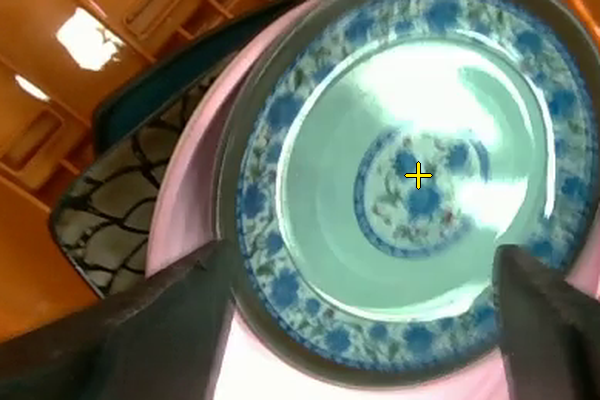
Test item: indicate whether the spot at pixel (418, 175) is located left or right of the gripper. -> right
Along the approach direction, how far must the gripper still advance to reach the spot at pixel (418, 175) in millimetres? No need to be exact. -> 52 millimetres
